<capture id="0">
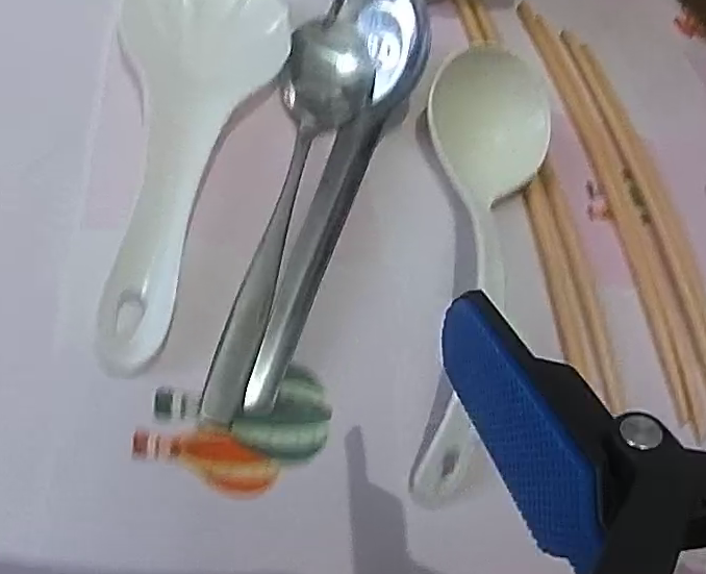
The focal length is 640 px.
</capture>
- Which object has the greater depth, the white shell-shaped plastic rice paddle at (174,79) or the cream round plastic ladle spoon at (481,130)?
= cream round plastic ladle spoon
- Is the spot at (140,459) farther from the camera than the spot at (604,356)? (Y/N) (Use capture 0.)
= N
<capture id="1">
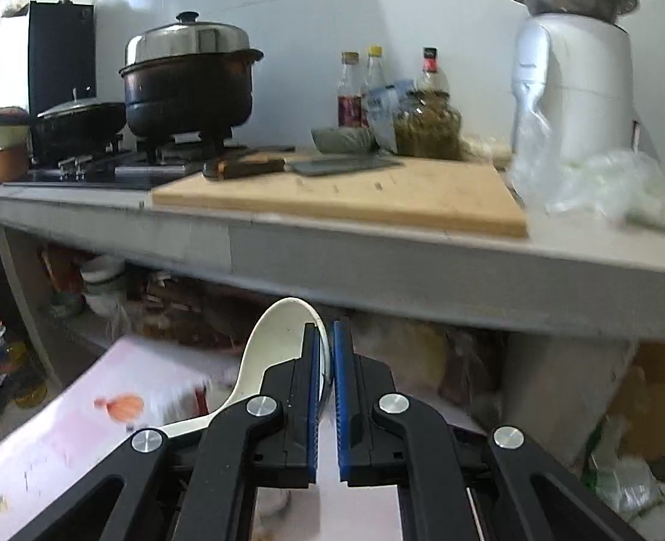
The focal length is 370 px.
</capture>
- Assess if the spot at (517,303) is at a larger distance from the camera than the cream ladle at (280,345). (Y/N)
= Y
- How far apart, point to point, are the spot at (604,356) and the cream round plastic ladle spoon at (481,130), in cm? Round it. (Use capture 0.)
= 10
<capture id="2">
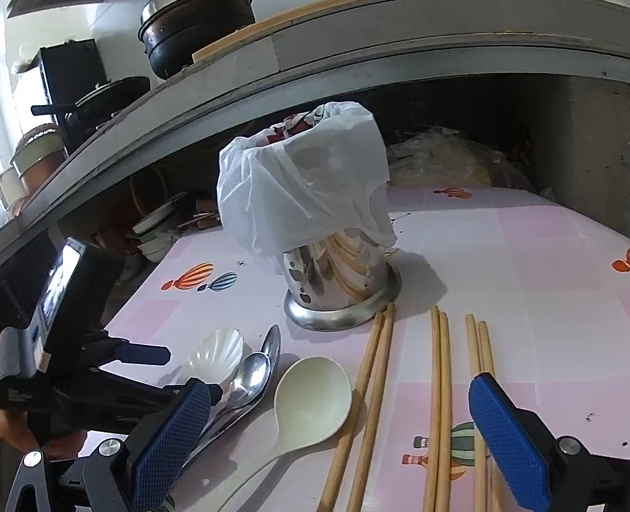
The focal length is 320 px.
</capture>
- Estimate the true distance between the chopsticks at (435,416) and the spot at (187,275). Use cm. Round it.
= 42
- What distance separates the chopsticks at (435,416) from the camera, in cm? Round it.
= 17
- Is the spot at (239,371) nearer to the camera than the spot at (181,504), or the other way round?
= spot at (181,504)
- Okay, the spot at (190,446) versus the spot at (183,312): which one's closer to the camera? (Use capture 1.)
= spot at (190,446)
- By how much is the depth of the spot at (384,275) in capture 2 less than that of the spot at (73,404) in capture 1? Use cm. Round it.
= 19
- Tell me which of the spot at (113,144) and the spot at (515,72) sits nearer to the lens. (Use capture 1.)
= spot at (515,72)
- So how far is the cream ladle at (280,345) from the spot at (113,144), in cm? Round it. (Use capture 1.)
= 105
